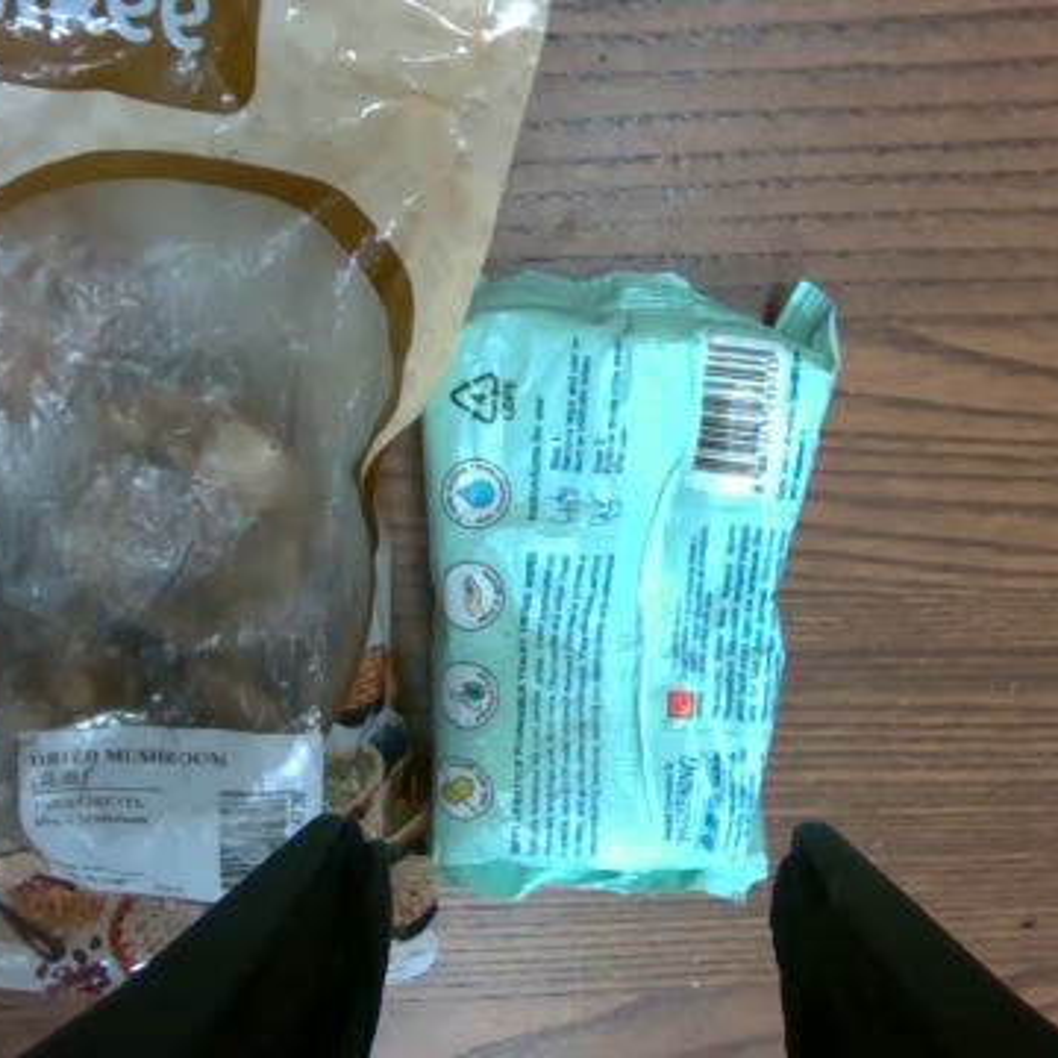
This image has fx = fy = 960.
A person stands opposite the camera, facing it. Is 'reach left from the Pantree pouch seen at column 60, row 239' the right advice for getting the teal packet seen at column 621, row 421?
a. yes b. no
-> a
If the gripper drifted off the teal packet seen at column 621, row 421 and ended up over the Pantree pouch, which way did it drift, right or left?
a. left b. right
-> a
